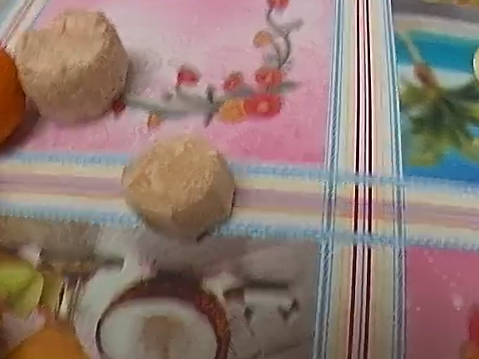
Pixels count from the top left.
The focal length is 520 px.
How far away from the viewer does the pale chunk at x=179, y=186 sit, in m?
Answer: 0.121 metres
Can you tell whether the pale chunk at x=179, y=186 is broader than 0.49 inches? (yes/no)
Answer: yes
